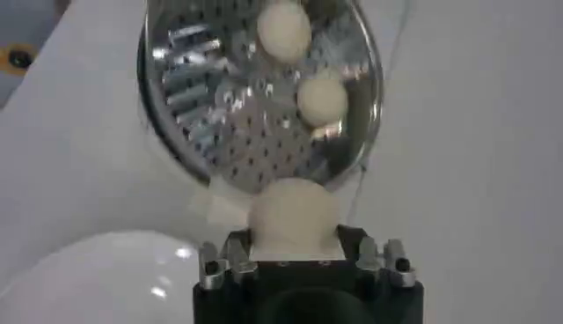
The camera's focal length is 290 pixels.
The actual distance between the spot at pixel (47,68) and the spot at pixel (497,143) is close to 664 mm.
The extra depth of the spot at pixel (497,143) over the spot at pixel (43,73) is 63 mm.
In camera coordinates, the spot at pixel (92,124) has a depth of 404 mm.
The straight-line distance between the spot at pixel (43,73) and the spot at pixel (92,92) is 59 mm.
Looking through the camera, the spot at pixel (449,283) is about 418 mm away.
